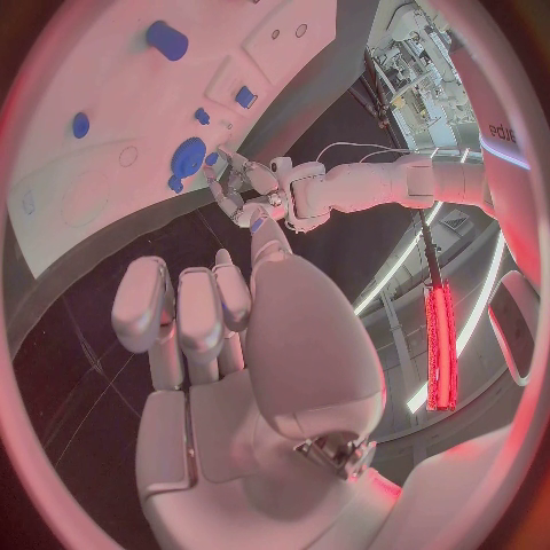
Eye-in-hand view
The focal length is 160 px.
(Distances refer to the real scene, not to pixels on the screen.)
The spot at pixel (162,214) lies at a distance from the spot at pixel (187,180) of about 0.08 m.
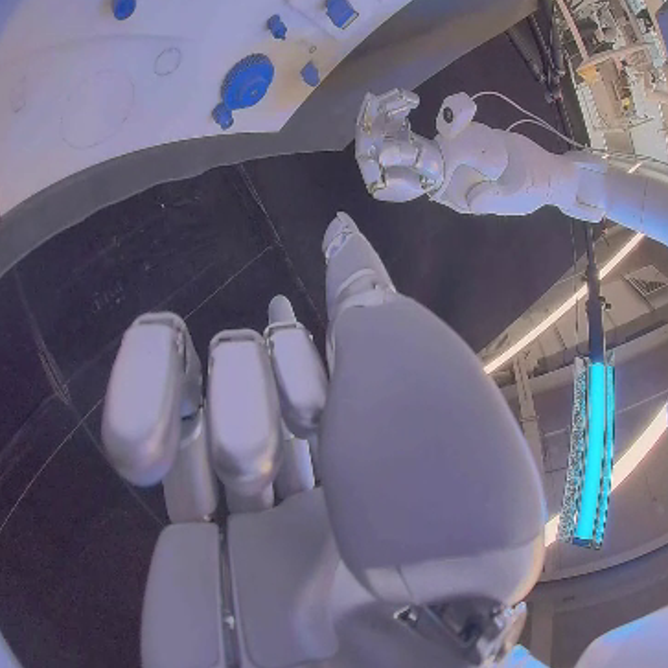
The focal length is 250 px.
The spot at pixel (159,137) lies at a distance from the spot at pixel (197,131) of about 0.06 m.
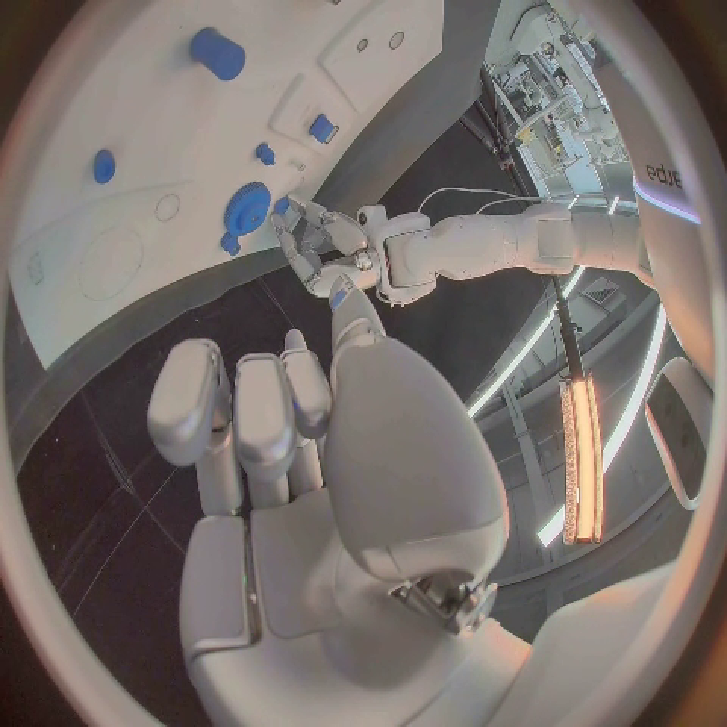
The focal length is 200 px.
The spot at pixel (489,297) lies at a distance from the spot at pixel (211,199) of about 1.34 m.
